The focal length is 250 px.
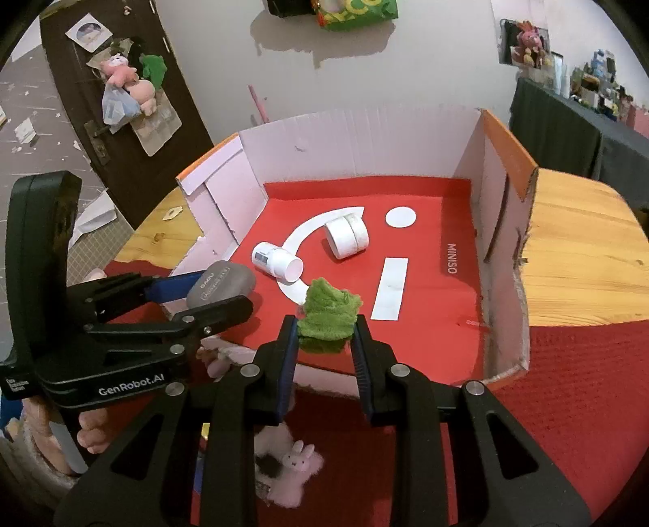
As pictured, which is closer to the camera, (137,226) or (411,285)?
(411,285)

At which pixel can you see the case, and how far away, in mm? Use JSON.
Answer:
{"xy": [221, 283], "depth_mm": 163}

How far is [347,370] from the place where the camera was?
0.156 m

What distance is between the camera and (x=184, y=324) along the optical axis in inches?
4.41

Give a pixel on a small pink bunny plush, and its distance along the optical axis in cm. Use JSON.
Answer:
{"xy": [298, 462], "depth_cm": 11.0}

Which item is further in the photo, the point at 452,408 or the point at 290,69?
the point at 290,69

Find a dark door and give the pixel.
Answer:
(121, 101)

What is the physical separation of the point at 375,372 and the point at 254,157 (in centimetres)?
29.2

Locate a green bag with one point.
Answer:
[353,12]

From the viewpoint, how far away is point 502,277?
14.3cm

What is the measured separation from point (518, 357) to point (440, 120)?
207 millimetres

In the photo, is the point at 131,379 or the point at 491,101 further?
the point at 491,101

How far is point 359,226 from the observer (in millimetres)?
212

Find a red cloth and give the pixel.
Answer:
(568,384)

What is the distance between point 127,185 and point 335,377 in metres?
1.389

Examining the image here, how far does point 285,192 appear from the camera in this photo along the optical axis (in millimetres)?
317

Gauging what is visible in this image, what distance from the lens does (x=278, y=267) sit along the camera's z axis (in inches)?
8.49

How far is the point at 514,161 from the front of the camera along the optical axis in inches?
4.31

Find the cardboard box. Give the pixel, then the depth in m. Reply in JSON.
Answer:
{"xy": [365, 134], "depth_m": 0.234}

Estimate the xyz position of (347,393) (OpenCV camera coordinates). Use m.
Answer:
(0.012, 0.065, 0.107)

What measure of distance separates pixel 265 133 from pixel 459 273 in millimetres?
254

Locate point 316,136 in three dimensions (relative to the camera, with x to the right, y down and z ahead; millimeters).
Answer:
(-7, -135, 253)

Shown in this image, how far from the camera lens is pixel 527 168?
90 mm
